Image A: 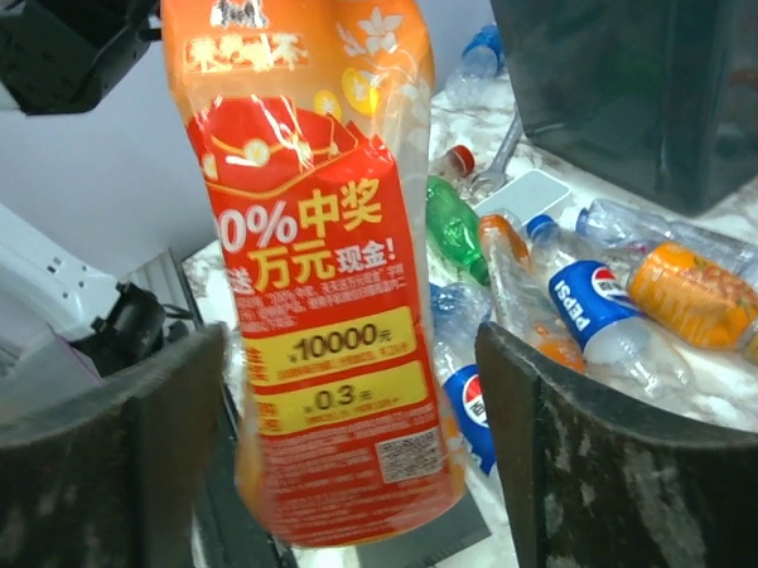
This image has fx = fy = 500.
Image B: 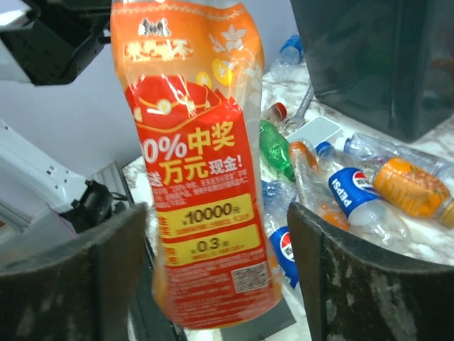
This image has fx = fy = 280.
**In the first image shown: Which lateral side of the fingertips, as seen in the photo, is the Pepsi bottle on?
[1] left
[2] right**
2

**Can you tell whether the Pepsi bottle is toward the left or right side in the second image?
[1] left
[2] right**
2

